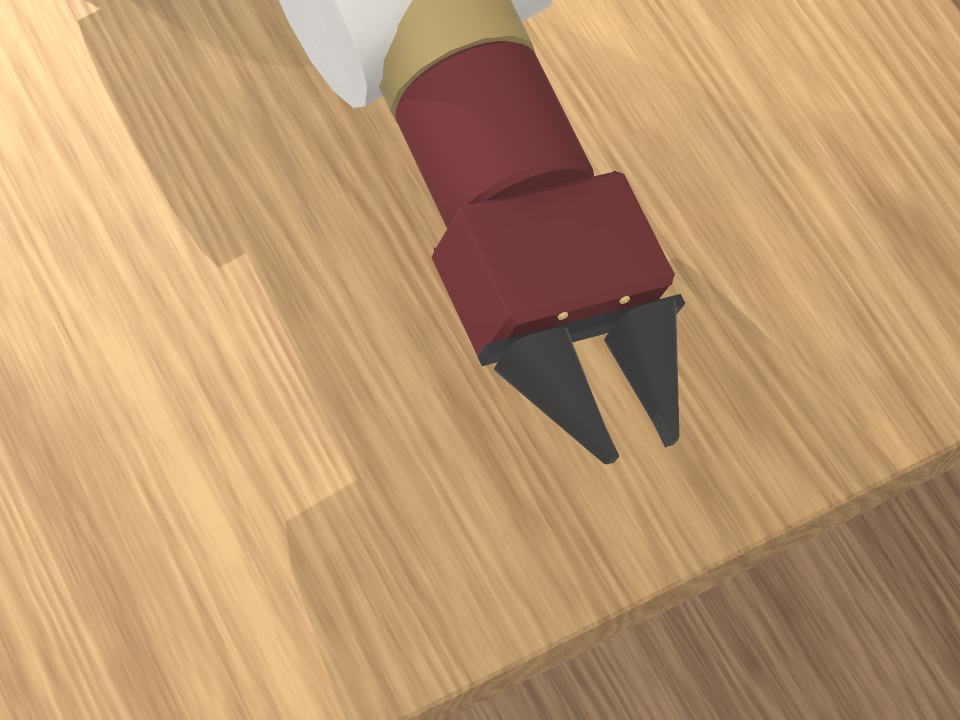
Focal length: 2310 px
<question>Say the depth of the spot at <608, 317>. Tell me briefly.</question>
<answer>From where the picture was taken, the spot at <608, 317> is about 42.4 inches away.</answer>
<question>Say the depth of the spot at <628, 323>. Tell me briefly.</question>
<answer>From where the picture was taken, the spot at <628, 323> is about 42.1 inches away.</answer>
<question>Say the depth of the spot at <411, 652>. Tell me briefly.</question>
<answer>From where the picture was taken, the spot at <411, 652> is about 44.9 inches away.</answer>
